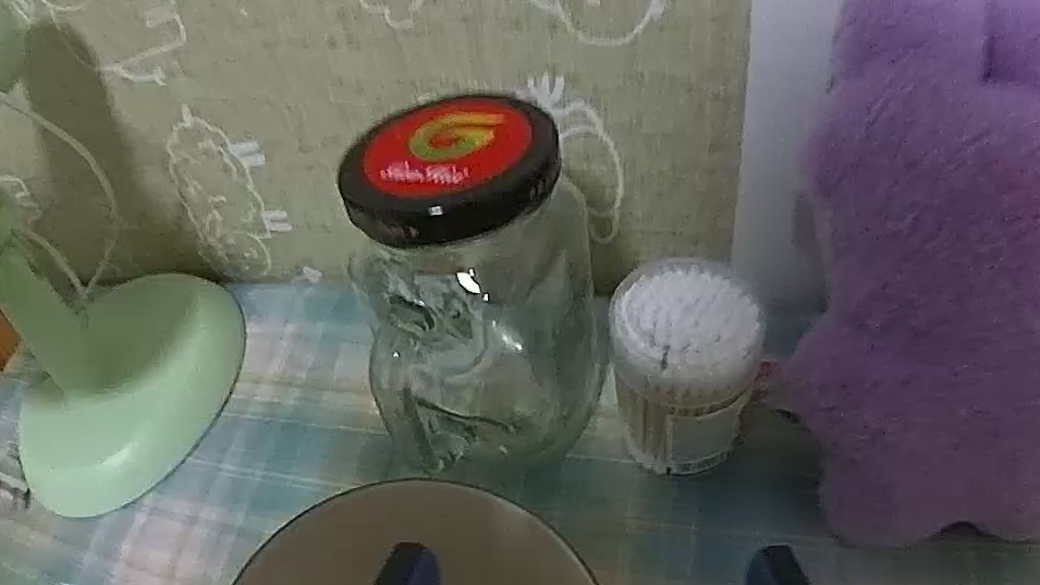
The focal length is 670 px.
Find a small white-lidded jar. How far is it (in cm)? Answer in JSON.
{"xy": [683, 324], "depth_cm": 23.5}
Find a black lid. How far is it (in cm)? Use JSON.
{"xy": [447, 171], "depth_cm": 18.8}
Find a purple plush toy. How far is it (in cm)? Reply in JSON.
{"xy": [974, 191], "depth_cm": 17.9}
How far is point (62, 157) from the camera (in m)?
0.311
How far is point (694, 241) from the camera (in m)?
0.323
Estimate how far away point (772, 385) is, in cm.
25.7
